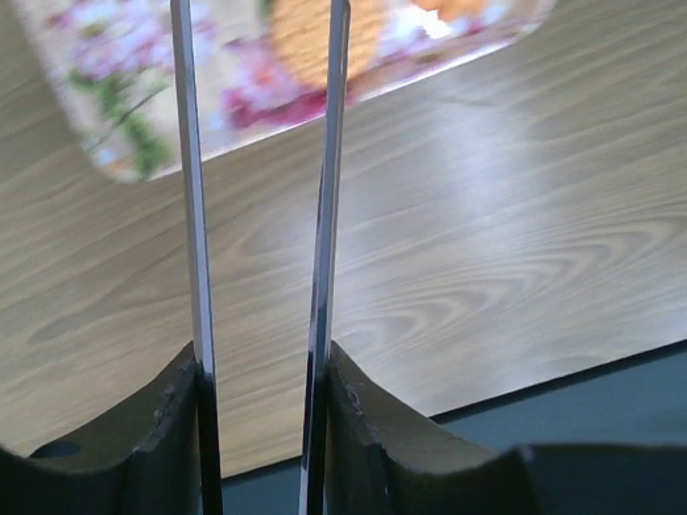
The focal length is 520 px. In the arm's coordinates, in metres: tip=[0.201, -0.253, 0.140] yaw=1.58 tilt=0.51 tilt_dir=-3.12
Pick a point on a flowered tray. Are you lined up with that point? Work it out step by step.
Flowered tray: pixel (96, 24)
Going straight down, the gripper lands at: (267, 234)
Offset right in the image ≈ -0.075 m
Offset up in the image ≈ 0.100 m
Image right, in the arm's axes = (cos(yaw), sin(yaw)) = (cos(1.58), sin(1.58)) = (-0.009, 1.000)
Image up, in the arm's axes = (-sin(yaw), cos(yaw)) = (-1.000, -0.009)
Move = offset right × image right + offset up × image up = -0.075 × (-0.009, 1.000) + 0.100 × (-1.000, -0.009) = (-0.099, -0.076) m
Goal = tip + move = (0.201, -0.253) + (-0.099, -0.076) = (0.102, -0.329) m
Length of the move = √((-0.099)² + (-0.076)²) = 0.125 m
Lined up (within 0.02 m)? 0.125 ≥ 0.02, so no
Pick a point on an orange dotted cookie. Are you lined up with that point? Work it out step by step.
Orange dotted cookie: pixel (301, 4)
Going straight down, the gripper lands at: (267, 234)
Offset right in the image ≈ 0.015 m
Offset up in the image ≈ 0.104 m
Image right, in the arm's axes = (cos(yaw), sin(yaw)) = (cos(1.58), sin(1.58)) = (-0.009, 1.000)
Image up, in the arm's axes = (-sin(yaw), cos(yaw)) = (-1.000, -0.009)
Move = offset right × image right + offset up × image up = 0.015 × (-0.009, 1.000) + 0.104 × (-1.000, -0.009) = (-0.104, 0.014) m
Goal = tip + move = (0.201, -0.253) + (-0.104, 0.014) = (0.097, -0.239) m
Length of the move = √((-0.104)² + 0.014²) = 0.105 m
Lined up (within 0.02 m)? 0.105 ≥ 0.02, so no
